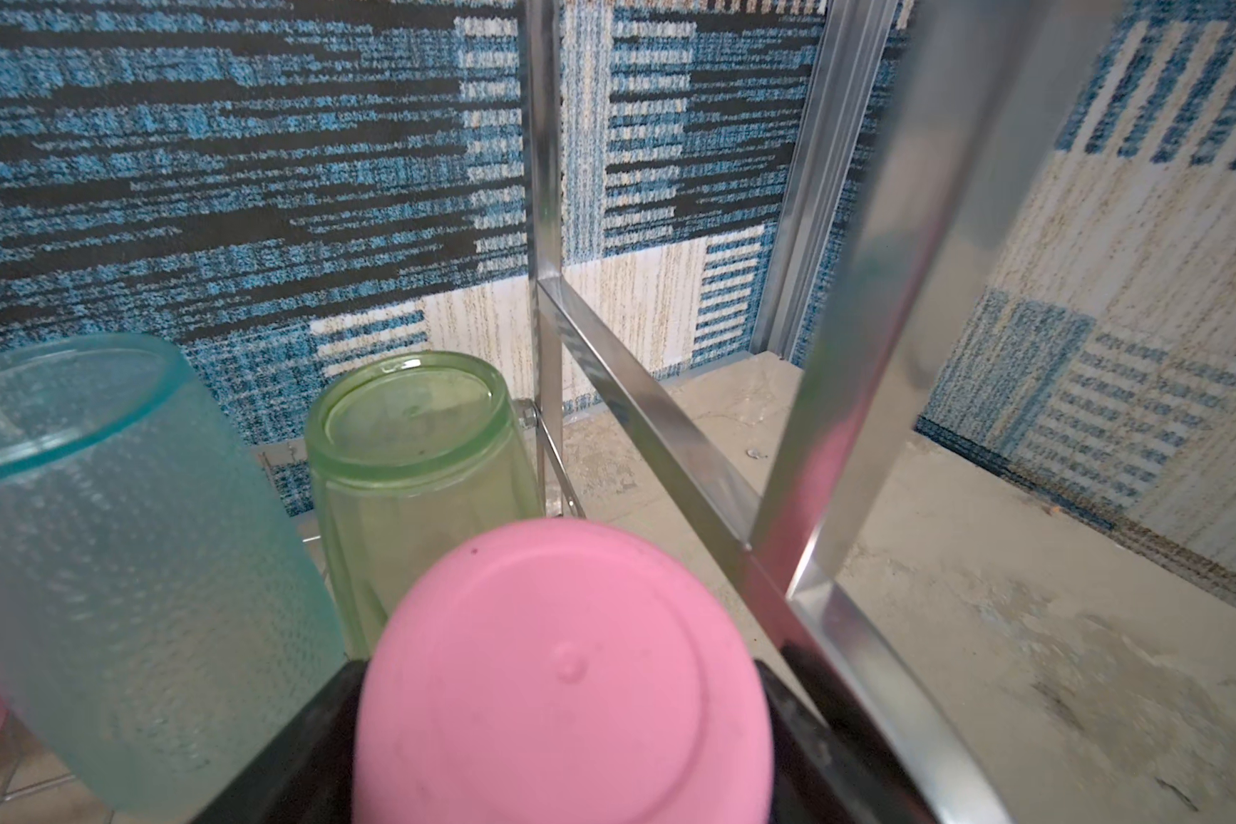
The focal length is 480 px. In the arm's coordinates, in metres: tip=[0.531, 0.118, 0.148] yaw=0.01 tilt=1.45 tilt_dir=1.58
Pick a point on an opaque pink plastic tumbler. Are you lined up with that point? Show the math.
Opaque pink plastic tumbler: pixel (565, 708)
Going straight down, the gripper lands at: (550, 697)
Gap right in the picture ~ 0.003 m
Gap up in the picture ~ -0.015 m
Picture right, in the arm's axes = (cos(yaw), sin(yaw)) = (cos(0.01), sin(0.01)) = (1.000, 0.010)
Picture up, in the arm's axes = (-sin(yaw), cos(yaw)) = (-0.010, 1.000)
Move = gap right * picture right + gap up * picture up = 0.003 * (1.000, 0.010) + (-0.015) * (-0.010, 1.000) = (0.003, -0.015) m
New position = tip + move = (0.531, 0.118) + (0.003, -0.015) = (0.534, 0.103) m
Distance to move = sqrt(0.003**2 + (-0.015)**2) = 0.015 m
Lined up (within 0.02 m)? 0.015 < 0.02, so yes
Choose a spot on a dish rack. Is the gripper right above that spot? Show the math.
Dish rack: pixel (998, 63)
Going straight down, the gripper lands at: (550, 697)
Gap right in the picture ~ 0.045 m
Gap up in the picture ~ 0.005 m
Picture right, in the arm's axes = (cos(yaw), sin(yaw)) = (cos(0.01), sin(0.01)) = (1.000, 0.010)
Picture up, in the arm's axes = (-sin(yaw), cos(yaw)) = (-0.010, 1.000)
Move = gap right * picture right + gap up * picture up = 0.045 * (1.000, 0.010) + 0.005 * (-0.010, 1.000) = (0.045, 0.005) m
New position = tip + move = (0.531, 0.118) + (0.045, 0.005) = (0.576, 0.123) m
Distance to move = sqrt(0.045**2 + 0.005**2) = 0.045 m
Lined up (within 0.02 m)? 0.045 >= 0.02, so no
